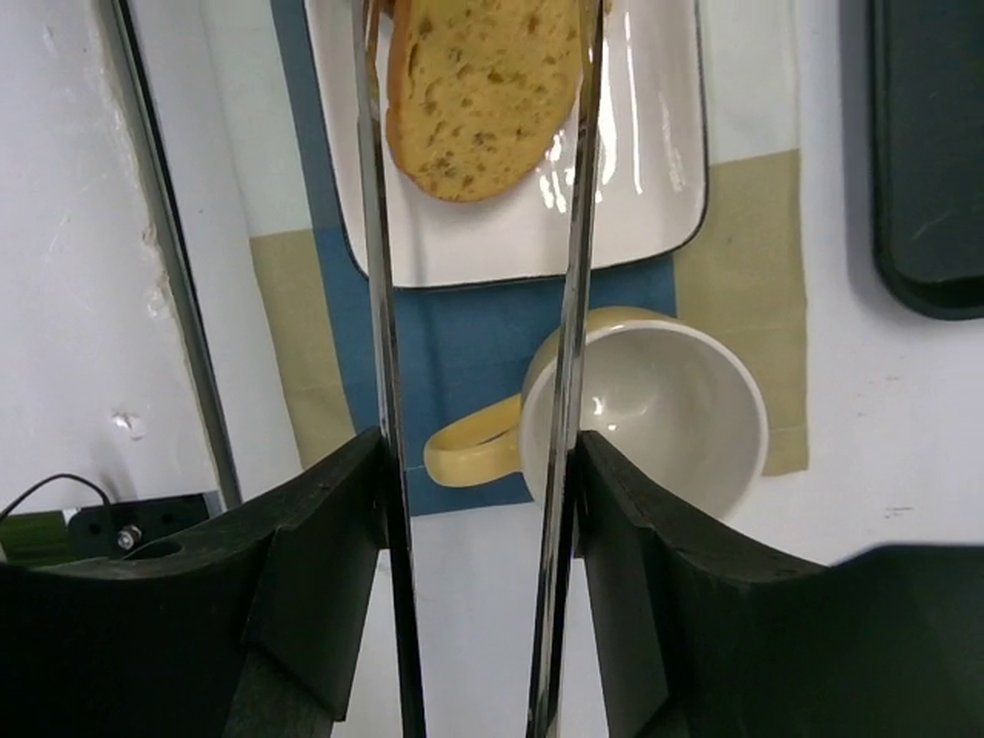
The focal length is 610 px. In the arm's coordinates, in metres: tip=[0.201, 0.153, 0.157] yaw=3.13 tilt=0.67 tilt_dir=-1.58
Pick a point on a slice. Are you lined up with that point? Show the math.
Slice: at (480, 93)
Spot straight below the gripper: (496, 345)
Error right in the picture: about -0.005 m
Error up in the picture: about 0.103 m
Picture right, in the arm's axes = (cos(yaw), sin(yaw)) = (cos(3.13), sin(3.13)) = (-1.000, 0.012)
Picture up, in the arm's axes = (-sin(yaw), cos(yaw)) = (-0.012, -1.000)
Move = error right * picture right + error up * picture up = -0.005 * (-1.000, 0.012) + 0.103 * (-0.012, -1.000) = (0.004, -0.103) m
Target = tip + move = (0.201, 0.153) + (0.004, -0.103) = (0.205, 0.050) m
Distance to move = sqrt(0.004^2 + (-0.103)^2) = 0.103 m
Lined up (within 0.02 m)? 0.103 >= 0.02, so no
